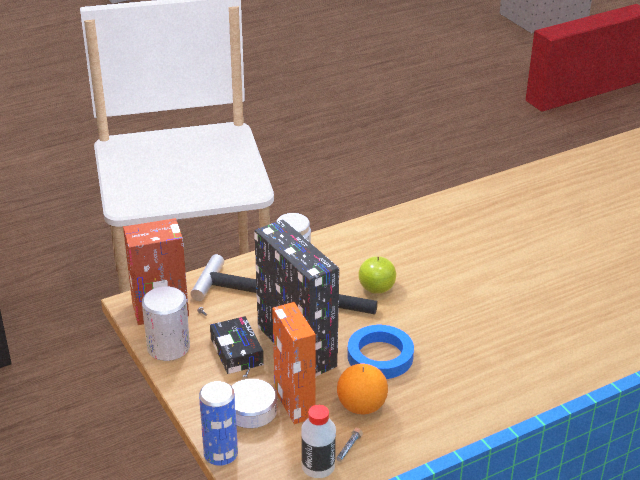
nearer item, the box located at (x=236, y=344) vs the surface at (x=147, y=392)	the box located at (x=236, y=344)
measured depth of the surface at (x=341, y=365)	1.91 meters
the surface at (x=17, y=141) range from camera	4.01 meters
the can located at (x=166, y=323) depth from viewpoint	1.86 meters
the bottle located at (x=318, y=443) distance from lens	1.66 meters
farther of the surface at (x=210, y=278) and the surface at (x=51, y=270)	the surface at (x=51, y=270)
estimated depth of the surface at (x=406, y=344)	1.92 meters
the surface at (x=171, y=308) depth (from camera)	1.86 meters
